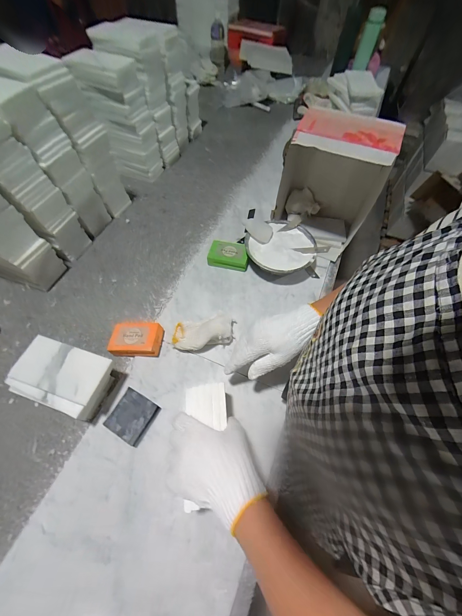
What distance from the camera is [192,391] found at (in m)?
0.373

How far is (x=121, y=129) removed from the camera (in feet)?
2.267

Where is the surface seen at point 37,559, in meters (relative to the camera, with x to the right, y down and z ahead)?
(-0.265, 0.343, 0.333)

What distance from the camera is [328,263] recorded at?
0.614m

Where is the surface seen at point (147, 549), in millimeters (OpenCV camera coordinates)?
(-116, 333, 336)

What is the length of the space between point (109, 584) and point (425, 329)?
18.83 inches

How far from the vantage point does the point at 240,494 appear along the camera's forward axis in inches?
10.13

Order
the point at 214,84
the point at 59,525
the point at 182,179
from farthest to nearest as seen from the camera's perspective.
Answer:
1. the point at 214,84
2. the point at 182,179
3. the point at 59,525

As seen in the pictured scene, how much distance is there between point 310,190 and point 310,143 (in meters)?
0.205

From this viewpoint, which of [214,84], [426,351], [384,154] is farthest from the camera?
[214,84]

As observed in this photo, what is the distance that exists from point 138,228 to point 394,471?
0.723 meters

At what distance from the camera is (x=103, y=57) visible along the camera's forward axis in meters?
0.648

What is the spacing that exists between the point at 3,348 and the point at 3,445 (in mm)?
197

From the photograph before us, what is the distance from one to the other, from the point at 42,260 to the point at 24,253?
0.163 feet

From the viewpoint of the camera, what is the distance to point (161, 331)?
0.485 meters

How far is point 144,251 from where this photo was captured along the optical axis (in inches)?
25.39

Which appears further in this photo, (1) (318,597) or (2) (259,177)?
(2) (259,177)

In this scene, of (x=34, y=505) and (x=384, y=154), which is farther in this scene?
(x=384, y=154)

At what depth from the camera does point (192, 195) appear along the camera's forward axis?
2.547 feet

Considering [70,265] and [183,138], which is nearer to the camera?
[70,265]

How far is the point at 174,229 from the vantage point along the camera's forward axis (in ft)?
2.238

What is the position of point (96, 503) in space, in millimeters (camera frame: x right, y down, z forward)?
(-200, 291, 362)

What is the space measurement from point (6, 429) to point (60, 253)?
0.380 meters
